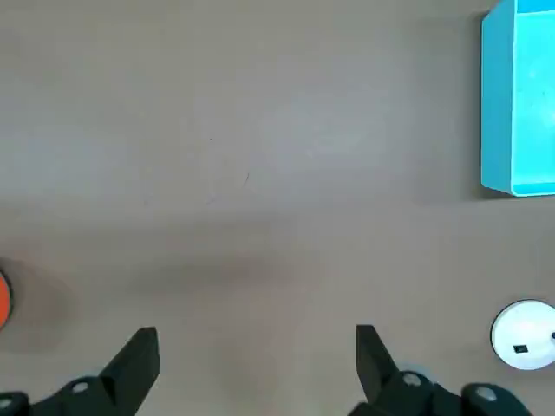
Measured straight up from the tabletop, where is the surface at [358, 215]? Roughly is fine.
It's 0 mm up.
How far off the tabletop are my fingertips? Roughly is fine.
The drop is 478 mm.
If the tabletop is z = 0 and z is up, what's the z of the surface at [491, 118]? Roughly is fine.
It's 34 mm up.
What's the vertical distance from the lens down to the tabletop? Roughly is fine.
The camera is at 626 mm.
